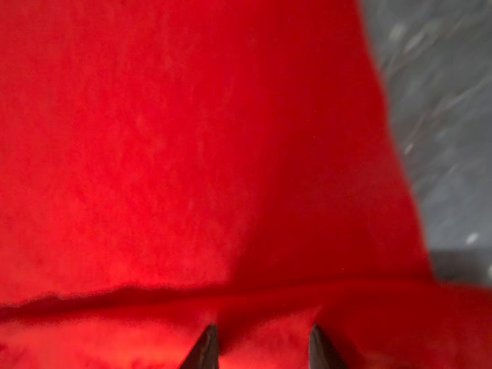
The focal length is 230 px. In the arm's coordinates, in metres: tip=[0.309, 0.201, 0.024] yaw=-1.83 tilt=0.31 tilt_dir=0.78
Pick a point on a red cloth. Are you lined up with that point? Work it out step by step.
Red cloth: pixel (179, 187)
Going straight down, the gripper lands at: (265, 328)
Error right in the picture ≈ -0.039 m
Error up in the picture ≈ 0.054 m
Picture right, in the arm's axes = (cos(yaw), sin(yaw)) = (cos(-1.83), sin(-1.83)) = (-0.256, -0.967)
Picture up, in the arm's axes = (-sin(yaw), cos(yaw)) = (0.967, -0.256)
Move = error right × picture right + error up × picture up = -0.039 × (-0.256, -0.967) + 0.054 × (0.967, -0.256) = (0.062, 0.024) m
Target = tip + move = (0.309, 0.201) + (0.062, 0.024) = (0.371, 0.225) m
Length of the move = √(0.062² + 0.024²) = 0.066 m
Lined up (within 0.02 m)? 0.066 ≥ 0.02, so no
